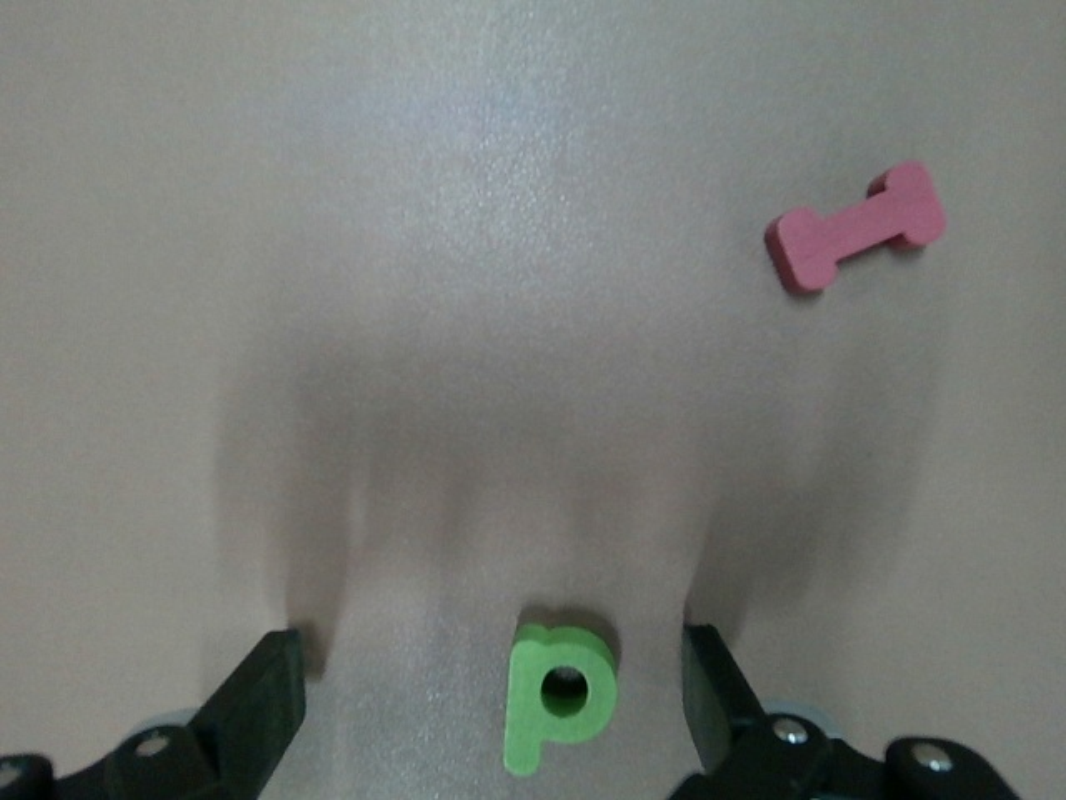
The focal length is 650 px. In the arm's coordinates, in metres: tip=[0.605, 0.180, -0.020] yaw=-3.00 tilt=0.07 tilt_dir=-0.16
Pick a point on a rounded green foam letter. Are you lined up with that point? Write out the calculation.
Rounded green foam letter: pixel (563, 682)
Where the gripper would land: (494, 637)
Error right in the picture ≈ 0.018 m
Error up in the picture ≈ -0.005 m
Picture right, in the arm's axes = (cos(yaw), sin(yaw)) = (cos(-3.00), sin(-3.00)) = (-0.990, -0.141)
Picture up, in the arm's axes = (-sin(yaw), cos(yaw)) = (0.141, -0.990)
Move = error right · picture right + error up · picture up = 0.018 · (-0.990, -0.141) + (-0.005) · (0.141, -0.990) = (-0.019, 0.002) m
Goal = tip + move = (0.605, 0.180) + (-0.019, 0.002) = (0.586, 0.182) m
Distance to move = √((-0.019)² + 0.002²) = 0.019 m
Lined up (within 0.02 m)? 0.019 < 0.02, so yes
